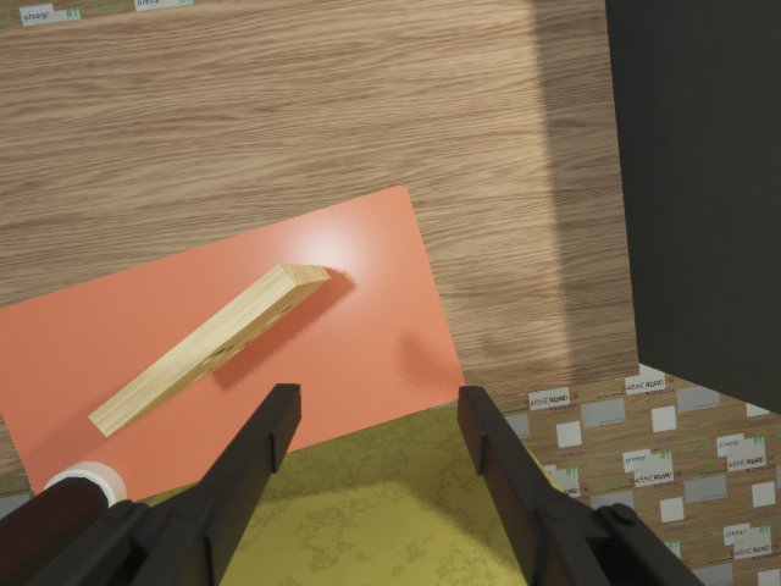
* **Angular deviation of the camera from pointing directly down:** 5°
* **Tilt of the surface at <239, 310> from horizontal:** 0°
